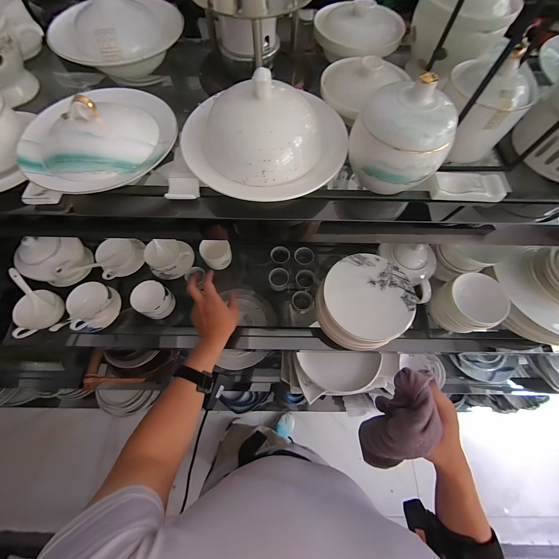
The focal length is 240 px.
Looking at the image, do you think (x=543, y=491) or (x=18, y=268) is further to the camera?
(x=543, y=491)

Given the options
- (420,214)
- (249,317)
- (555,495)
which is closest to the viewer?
(420,214)

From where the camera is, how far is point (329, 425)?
1350 millimetres

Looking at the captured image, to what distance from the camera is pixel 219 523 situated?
8.07 inches

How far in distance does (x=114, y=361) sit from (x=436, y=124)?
940 mm

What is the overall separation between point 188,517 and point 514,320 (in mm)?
687

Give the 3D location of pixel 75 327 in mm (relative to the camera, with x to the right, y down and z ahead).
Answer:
(-449, 105, 536)

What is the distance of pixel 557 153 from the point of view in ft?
0.957

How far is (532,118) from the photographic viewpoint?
1.027 ft

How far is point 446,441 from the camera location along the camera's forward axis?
13.45 inches

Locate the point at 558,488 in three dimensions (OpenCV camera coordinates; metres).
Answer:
(1.385, 1.040, 1.212)

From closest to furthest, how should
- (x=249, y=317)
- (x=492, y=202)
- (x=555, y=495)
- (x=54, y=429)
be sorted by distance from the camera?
(x=492, y=202) → (x=249, y=317) → (x=555, y=495) → (x=54, y=429)

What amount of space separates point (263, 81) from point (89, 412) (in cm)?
198.1

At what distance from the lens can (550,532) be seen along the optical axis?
1.164 m

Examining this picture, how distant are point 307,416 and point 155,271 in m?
1.185

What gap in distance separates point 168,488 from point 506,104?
659 millimetres

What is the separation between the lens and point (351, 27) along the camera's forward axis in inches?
14.80

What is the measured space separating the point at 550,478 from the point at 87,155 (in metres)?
2.179

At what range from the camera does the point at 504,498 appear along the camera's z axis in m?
1.253

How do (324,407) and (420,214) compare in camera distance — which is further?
(324,407)

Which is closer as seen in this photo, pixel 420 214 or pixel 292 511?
pixel 292 511

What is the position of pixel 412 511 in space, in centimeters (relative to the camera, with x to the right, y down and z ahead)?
(20.5, 35.7, 37.5)

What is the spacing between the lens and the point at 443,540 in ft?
1.108
